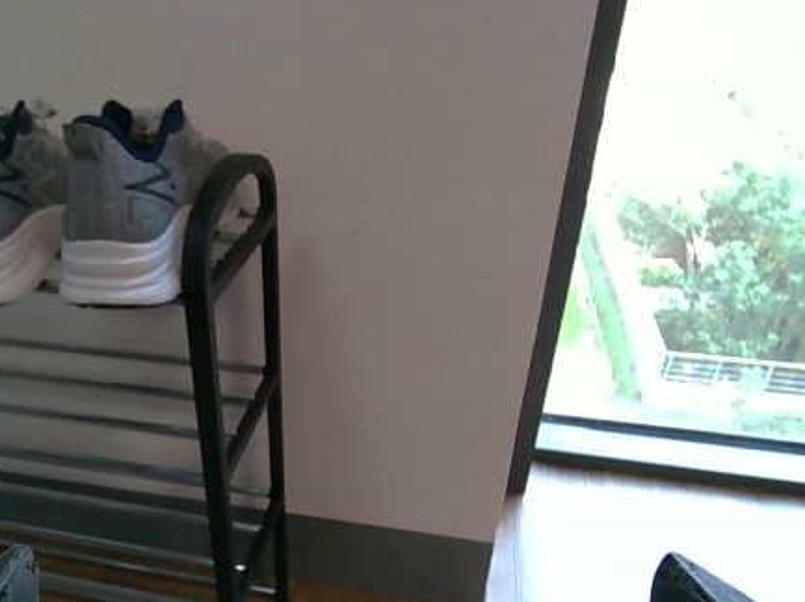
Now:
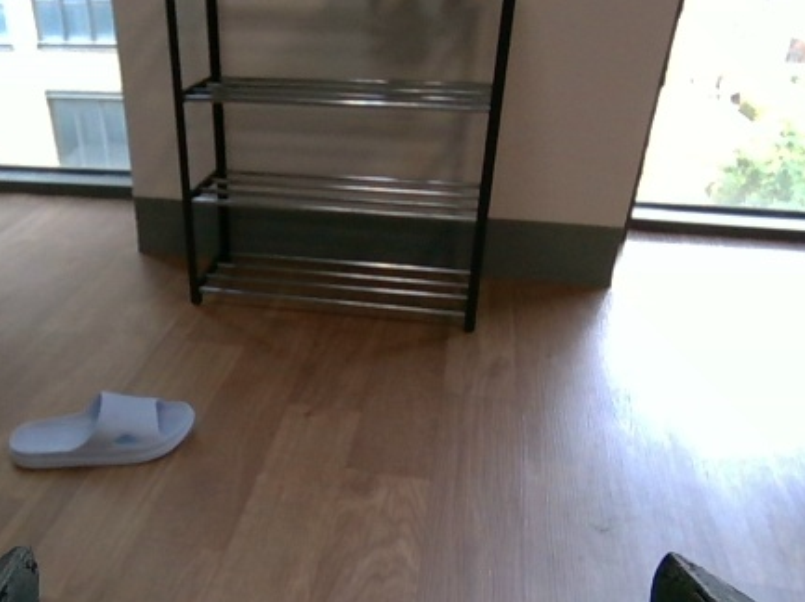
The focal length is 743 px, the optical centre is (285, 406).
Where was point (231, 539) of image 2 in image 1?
hidden
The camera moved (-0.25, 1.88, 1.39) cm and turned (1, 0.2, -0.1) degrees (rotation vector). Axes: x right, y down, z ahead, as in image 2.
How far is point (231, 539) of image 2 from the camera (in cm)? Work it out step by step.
Match in image 1: hidden, so can't triangulate
Estimated depth: about 83.8 cm
